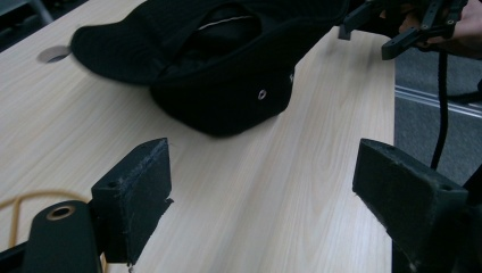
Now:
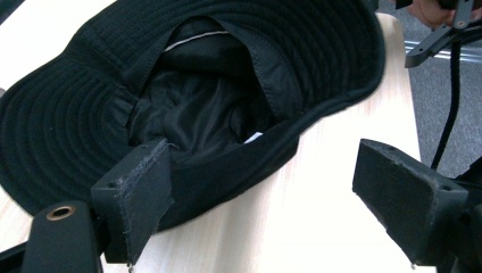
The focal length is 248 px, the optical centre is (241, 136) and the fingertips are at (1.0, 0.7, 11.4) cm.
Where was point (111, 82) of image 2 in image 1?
[153, 47]
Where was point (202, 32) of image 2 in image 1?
[229, 17]
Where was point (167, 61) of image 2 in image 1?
[198, 39]
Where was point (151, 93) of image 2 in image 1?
[181, 62]
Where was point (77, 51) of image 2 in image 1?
[133, 21]
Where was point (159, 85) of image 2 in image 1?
[189, 58]
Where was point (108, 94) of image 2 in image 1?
[149, 54]
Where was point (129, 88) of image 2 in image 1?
[165, 54]
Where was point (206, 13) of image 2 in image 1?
[236, 1]
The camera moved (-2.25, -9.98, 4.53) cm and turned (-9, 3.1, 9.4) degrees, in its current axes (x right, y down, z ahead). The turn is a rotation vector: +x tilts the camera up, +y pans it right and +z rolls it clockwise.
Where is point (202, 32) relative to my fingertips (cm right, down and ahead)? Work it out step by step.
Match in image 1: (229, 17)
Lens distortion: small
Without the rotation = (229, 17) rotated by (9, -3.1, -9.4) degrees = (189, -31)
Shift in y = -31 − 32 = -63 px
Pixels from centre = -31 − 136 = -167 px
Depth = (focal length × move down − pixels from centre × move ahead) / shift = (248 × (-9.98) − (-167) × 4.53) / (-63) = (-2475.04 − (-756.51)) / (-63) = -1718.53 / (-63) = 27.3 cm
Right of the camera ≈ -4.2 cm
Down from the camera ≈ -11.6 cm
From the fingertips = (right, down, depth) − fingertips = (-4.2, -11.6, 27.3) − (1.0, 0.7, 11.4) = (-5.2, -12.3, 15.9) cm
If I closed now, would that point be between the fingertips? no
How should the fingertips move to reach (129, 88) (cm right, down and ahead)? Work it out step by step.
Match in image 1: (165, 54)
Lens distortion: small
Without the rotation = (165, 54) rotated by (9, -3.1, -9.4) degrees = (128, 22)
Shift in y = 22 − 88 = -66 px
Pixels from centre = 22 − 136 = -114 px
Depth = (focal length × move down − pixels from centre × move ahead) / shift = (248 × (-9.98) − (-114) × 4.53) / (-66) = (-2475.04 − (-516.42)) / (-66) = -1958.62 / (-66) = 29.7 cm
Right of the camera ≈ -13.5 cm
Down from the camera ≈ -5.9 cm
From the fingertips = (right, down, depth) − fingertips = (-13.5, -5.9, 29.7) − (1.0, 0.7, 11.4) = (-14.5, -6.6, 18.3) cm
If I closed now, would that point be between the fingertips? no
